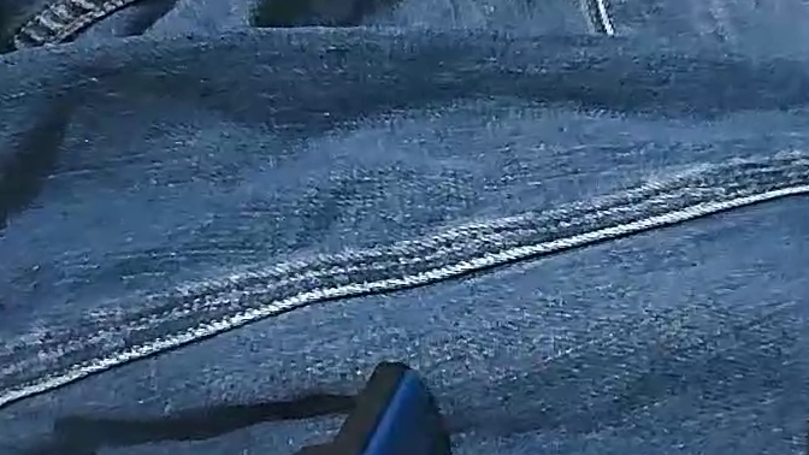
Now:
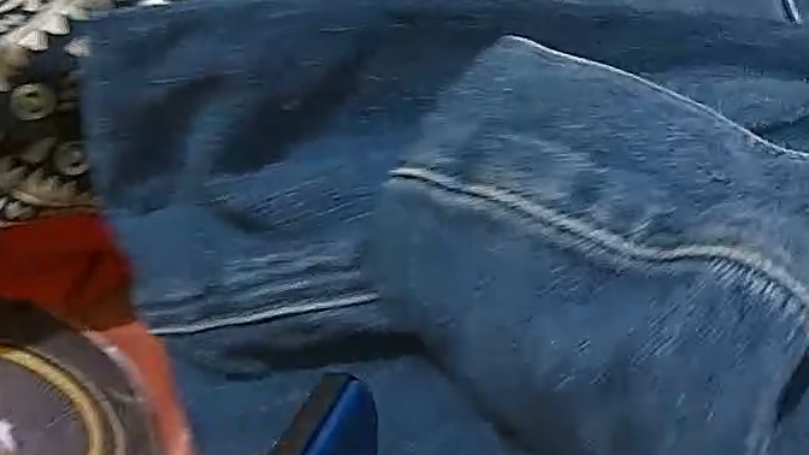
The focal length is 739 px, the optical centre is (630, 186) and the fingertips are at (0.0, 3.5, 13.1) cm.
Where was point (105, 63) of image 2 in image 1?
out of view
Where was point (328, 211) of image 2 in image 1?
[43, 284]
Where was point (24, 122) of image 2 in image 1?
out of view
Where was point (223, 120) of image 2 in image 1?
out of view
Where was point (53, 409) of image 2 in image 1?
out of view
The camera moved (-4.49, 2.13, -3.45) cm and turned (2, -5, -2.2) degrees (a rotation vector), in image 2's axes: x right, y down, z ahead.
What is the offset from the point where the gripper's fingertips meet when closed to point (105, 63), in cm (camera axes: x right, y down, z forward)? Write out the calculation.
In image 1: out of view, so can't triangulate
Depth ≈ 14.1 cm
Right of the camera ≈ -12.5 cm
Down from the camera ≈ -2.9 cm
Offset = (right, down, depth) - fingertips = (-12.5, -2.9, 14.1) - (0.0, 3.5, 13.1) = (-12.5, -6.4, 1.0) cm
Between the fingers? no
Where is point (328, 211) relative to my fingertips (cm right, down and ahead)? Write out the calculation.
In image 1: (43, 284)
Lens distortion: too large to triangulate
Depth ≈ 16.6 cm
Right of the camera ≈ -7.2 cm
Down from the camera ≈ 0.6 cm
Offset = (right, down, depth) - fingertips = (-7.2, 0.6, 16.6) - (0.0, 3.5, 13.1) = (-7.2, -2.9, 3.5) cm
Between the fingers? no
